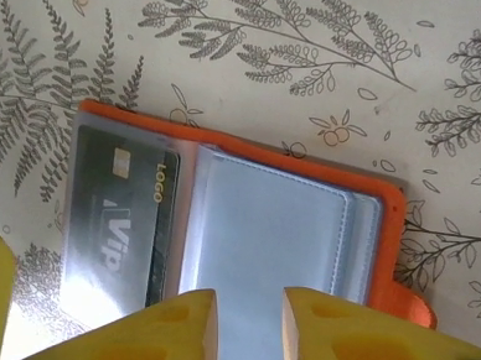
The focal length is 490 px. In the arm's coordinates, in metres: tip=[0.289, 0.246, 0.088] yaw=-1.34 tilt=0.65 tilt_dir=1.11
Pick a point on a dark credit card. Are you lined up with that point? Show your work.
Dark credit card: pixel (125, 176)
Going straight down, the gripper lands at: (352, 234)
Offset right in the picture ~ -0.094 m
Offset up in the picture ~ 0.013 m
Picture right, in the arm's axes = (cos(yaw), sin(yaw)) = (cos(-1.34), sin(-1.34)) = (0.229, -0.973)
Picture up, in the arm's axes = (-sin(yaw), cos(yaw)) = (0.973, 0.229)
Move = offset right * picture right + offset up * picture up = -0.094 * (0.229, -0.973) + 0.013 * (0.973, 0.229) = (-0.009, 0.094) m
Goal = tip + move = (0.289, 0.246) + (-0.009, 0.094) = (0.280, 0.340) m
Distance to move = sqrt((-0.009)**2 + 0.094**2) = 0.094 m
Lined up (within 0.02 m)? 0.094 >= 0.02, so no
